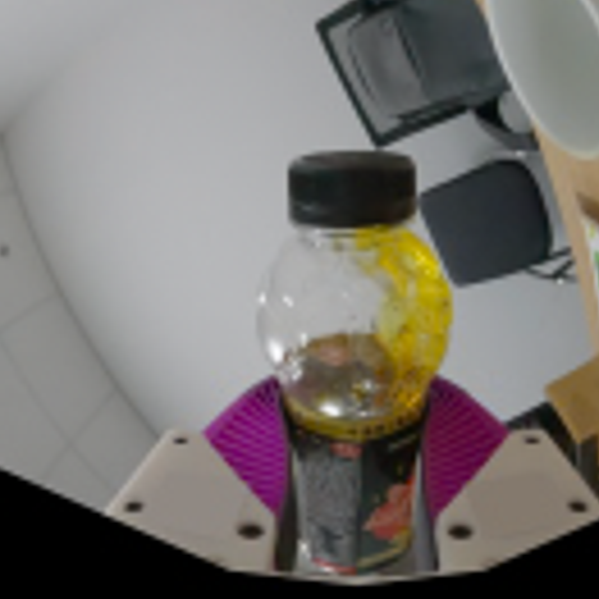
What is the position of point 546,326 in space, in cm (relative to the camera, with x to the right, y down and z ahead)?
(111.6, 17.3, 159.1)

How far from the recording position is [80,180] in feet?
5.37

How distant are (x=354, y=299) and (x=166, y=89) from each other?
5.445 ft

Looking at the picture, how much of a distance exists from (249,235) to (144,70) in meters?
0.85

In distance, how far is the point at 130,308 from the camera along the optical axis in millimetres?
1856

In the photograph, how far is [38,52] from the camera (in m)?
1.19

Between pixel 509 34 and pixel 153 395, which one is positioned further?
pixel 153 395

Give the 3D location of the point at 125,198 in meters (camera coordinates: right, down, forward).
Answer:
(-0.793, -0.410, 1.633)

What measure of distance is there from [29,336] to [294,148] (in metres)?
1.53

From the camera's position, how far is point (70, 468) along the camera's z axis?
4.920ft

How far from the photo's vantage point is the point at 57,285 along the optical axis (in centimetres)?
187.4

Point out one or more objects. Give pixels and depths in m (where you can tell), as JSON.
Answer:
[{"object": "clear bottle", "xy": [349, 331]}, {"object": "white mug", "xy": [592, 34], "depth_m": 0.114}]

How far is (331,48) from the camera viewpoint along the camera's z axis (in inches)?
38.17

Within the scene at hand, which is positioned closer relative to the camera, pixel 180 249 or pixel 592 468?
pixel 592 468

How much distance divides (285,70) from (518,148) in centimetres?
96.2

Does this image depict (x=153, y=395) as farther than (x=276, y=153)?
Yes

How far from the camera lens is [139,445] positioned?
2.01m

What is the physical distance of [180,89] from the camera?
4.612ft
